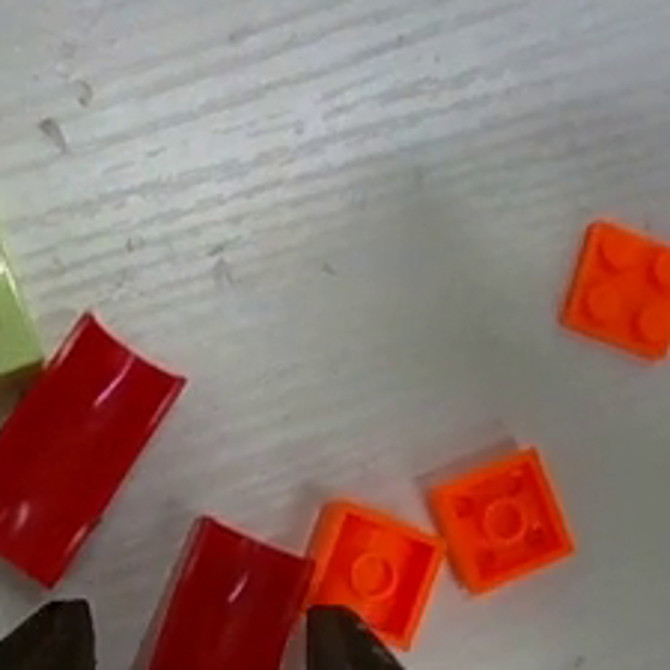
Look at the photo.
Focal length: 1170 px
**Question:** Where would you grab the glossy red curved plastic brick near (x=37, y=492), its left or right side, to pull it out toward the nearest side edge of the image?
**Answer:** left

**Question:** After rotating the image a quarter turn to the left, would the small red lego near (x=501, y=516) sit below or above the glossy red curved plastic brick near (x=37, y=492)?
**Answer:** above

